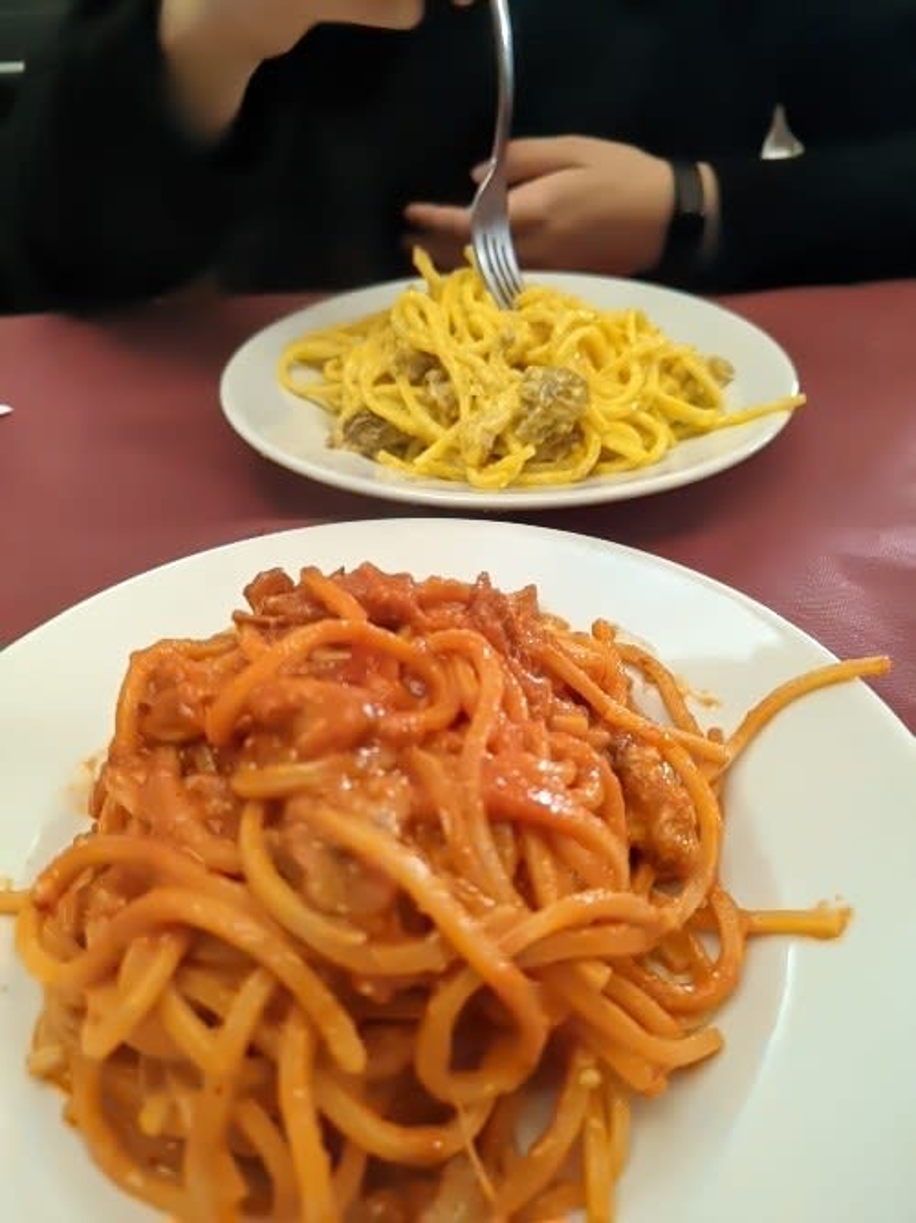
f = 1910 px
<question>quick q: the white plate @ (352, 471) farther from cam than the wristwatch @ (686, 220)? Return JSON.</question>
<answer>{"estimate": false}</answer>
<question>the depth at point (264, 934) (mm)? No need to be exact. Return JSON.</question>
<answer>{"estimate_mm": 577}</answer>
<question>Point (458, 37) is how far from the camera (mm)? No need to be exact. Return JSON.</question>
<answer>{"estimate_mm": 1111}</answer>
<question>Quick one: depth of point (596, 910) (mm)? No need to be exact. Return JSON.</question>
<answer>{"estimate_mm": 586}</answer>
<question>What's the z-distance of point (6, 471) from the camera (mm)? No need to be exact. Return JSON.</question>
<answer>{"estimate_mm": 838}</answer>
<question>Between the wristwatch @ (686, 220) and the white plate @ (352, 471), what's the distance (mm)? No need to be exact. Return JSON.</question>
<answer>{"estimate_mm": 362}</answer>
